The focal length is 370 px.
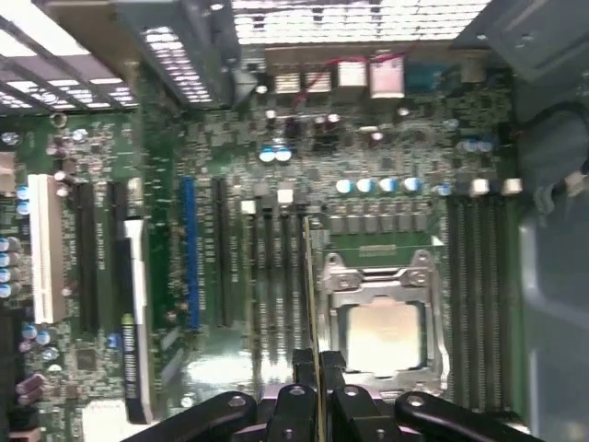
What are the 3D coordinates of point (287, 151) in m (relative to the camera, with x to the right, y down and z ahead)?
(-0.003, -0.045, 0.219)

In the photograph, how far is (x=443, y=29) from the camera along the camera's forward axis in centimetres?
17.8

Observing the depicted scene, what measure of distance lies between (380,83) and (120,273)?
6.36 inches

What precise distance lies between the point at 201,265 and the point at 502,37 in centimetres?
19.9

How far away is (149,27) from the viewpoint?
0.129 m

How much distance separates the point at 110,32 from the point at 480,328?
0.248m

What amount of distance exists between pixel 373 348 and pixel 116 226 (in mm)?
172

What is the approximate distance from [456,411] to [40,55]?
0.200m

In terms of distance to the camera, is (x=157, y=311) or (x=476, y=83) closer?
(x=157, y=311)

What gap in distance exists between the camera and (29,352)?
220mm

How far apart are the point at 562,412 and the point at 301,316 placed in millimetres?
156

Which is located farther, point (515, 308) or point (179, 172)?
point (515, 308)

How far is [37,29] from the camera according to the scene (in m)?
0.130

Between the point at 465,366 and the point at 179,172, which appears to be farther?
the point at 465,366

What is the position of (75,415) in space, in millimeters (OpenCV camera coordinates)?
(-134, 117, 222)

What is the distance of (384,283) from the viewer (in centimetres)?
22.3

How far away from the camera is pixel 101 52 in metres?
0.143

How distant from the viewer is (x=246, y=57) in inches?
7.75

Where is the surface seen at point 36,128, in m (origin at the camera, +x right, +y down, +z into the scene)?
(-0.156, -0.060, 0.220)

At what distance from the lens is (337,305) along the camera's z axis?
0.221 m

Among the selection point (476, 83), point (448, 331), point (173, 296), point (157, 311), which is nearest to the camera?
point (157, 311)

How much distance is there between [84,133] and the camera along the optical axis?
0.221 m

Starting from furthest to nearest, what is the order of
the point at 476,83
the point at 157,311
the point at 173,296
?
the point at 476,83 → the point at 173,296 → the point at 157,311
